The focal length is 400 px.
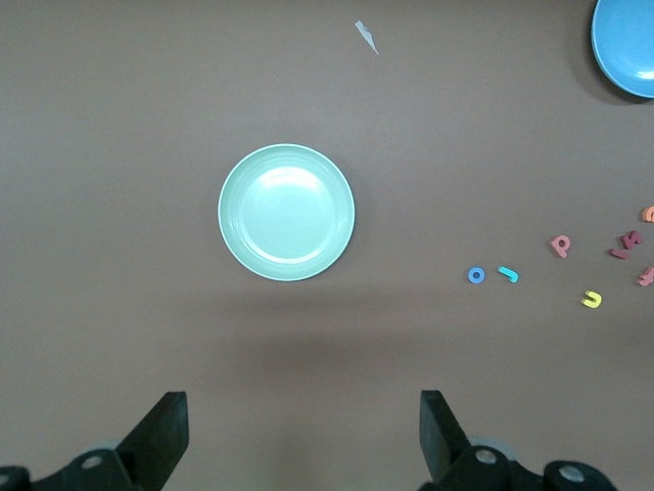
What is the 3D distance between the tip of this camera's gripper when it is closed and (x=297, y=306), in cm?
45.1

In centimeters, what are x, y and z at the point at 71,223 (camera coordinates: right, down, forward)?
(-39.3, -4.0, 59.6)

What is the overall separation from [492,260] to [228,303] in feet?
1.35

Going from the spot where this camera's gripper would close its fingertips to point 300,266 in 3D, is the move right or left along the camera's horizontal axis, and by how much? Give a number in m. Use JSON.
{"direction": "left", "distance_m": 0.033}

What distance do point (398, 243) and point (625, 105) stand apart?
39.0cm

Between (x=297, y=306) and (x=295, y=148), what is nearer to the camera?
(x=295, y=148)

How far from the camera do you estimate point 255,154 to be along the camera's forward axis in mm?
563

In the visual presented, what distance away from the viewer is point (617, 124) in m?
0.58

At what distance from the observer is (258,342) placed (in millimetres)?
620

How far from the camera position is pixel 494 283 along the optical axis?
610 millimetres

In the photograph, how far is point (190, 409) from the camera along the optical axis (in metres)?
0.63

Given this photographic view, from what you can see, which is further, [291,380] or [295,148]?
[291,380]

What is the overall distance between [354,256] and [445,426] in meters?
0.48

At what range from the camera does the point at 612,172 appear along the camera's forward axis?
59.0 centimetres

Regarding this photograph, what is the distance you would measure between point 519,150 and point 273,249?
395 millimetres

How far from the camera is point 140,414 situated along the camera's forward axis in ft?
2.08

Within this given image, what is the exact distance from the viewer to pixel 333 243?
588 mm

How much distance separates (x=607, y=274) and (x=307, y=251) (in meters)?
0.47

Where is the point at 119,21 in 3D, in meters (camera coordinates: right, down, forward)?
(-0.302, -0.326, 0.561)

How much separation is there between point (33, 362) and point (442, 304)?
0.65 meters

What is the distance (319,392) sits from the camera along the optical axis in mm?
630

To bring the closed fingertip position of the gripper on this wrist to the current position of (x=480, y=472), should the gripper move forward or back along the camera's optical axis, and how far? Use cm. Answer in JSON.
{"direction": "back", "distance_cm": 6.6}

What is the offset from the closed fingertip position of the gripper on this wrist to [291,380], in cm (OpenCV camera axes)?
(-5.1, 14.4, 46.3)

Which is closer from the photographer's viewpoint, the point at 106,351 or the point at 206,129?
the point at 206,129

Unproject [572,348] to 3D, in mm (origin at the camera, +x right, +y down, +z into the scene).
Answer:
(385, 156, 623)
